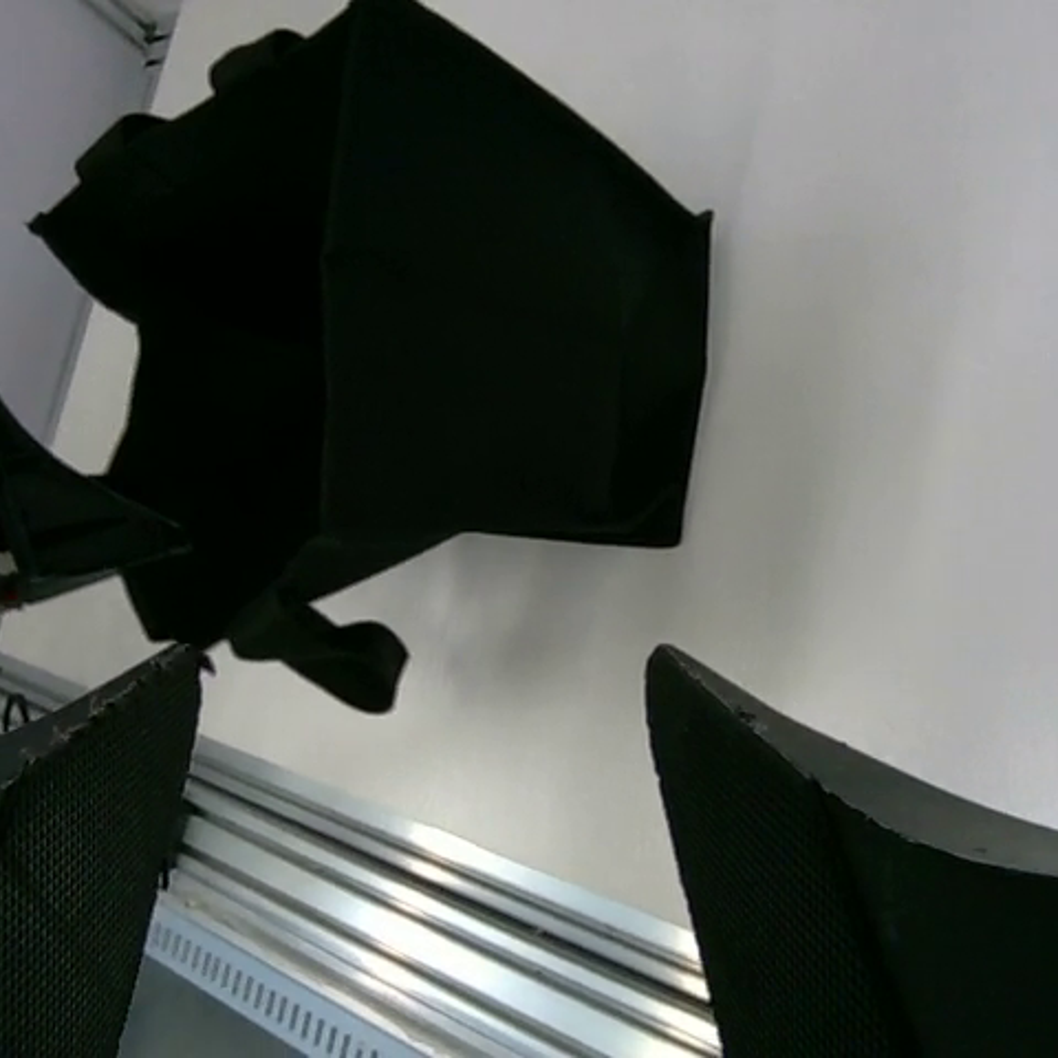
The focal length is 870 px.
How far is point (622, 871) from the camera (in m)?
0.494
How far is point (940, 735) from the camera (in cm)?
42.9
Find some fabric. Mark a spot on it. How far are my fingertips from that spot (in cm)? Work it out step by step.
Where the fingertips would meet: at (419, 654), depth ≈ 14.9 cm
Fabric: at (413, 298), depth ≈ 33.1 cm
Ahead = object depth - fingertip depth = 33.1 - 14.9 = 18.2 cm
Right of the fingertips ≈ -0.7 cm
Down from the fingertips ≈ -11.1 cm
Total distance = sqrt(ahead^2 + right^2 + down^2) = sqrt(18.2^2 + (-0.7)^2 + (-11.1)^2) = 21.3 cm
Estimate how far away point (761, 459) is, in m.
0.499
